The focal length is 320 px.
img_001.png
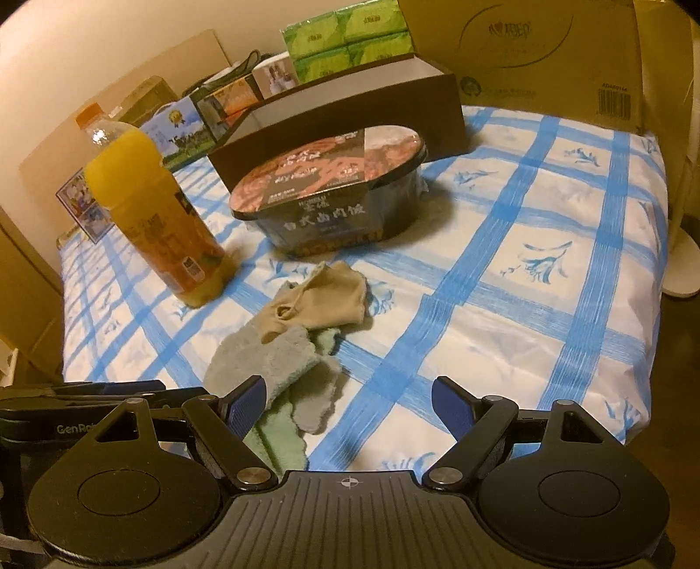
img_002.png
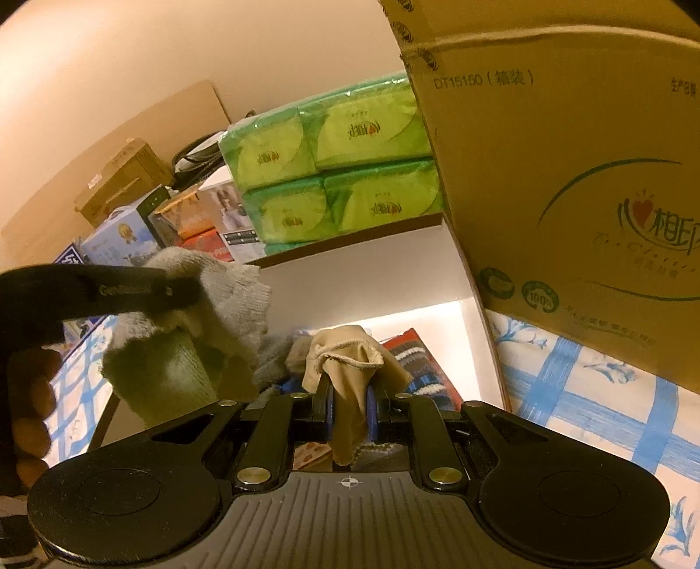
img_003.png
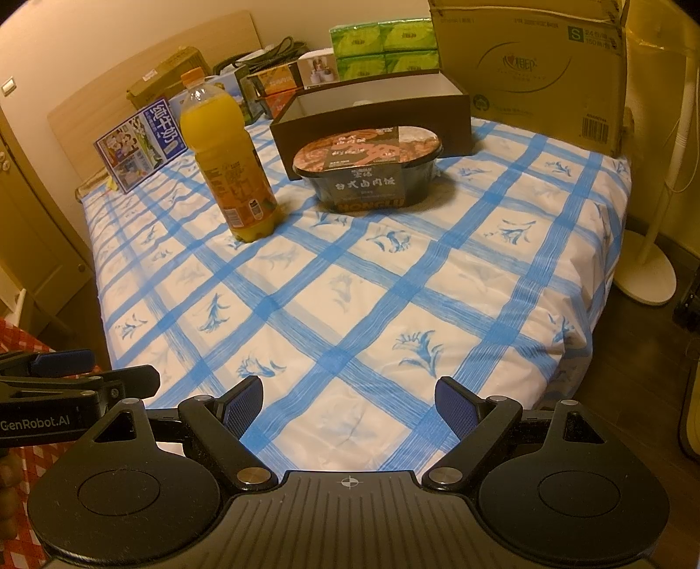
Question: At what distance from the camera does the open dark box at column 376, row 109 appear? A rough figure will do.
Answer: Close to 46cm.

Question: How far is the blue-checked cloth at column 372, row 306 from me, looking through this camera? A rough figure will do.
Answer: 35cm from the camera.

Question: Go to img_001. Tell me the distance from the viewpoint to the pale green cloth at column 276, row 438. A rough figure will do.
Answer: Around 22cm.

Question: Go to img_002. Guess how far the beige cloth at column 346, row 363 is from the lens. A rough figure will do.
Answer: That's 11cm.

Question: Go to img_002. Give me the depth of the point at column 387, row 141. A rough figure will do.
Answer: 29cm, roughly.

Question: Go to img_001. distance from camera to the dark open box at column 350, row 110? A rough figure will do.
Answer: 35cm from the camera.

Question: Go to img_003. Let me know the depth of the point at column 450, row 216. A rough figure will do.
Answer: That's 42cm.

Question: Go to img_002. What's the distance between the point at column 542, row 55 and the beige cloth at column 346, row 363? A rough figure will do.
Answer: approx 20cm

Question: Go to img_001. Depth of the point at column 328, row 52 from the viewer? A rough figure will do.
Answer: It's about 53cm away.

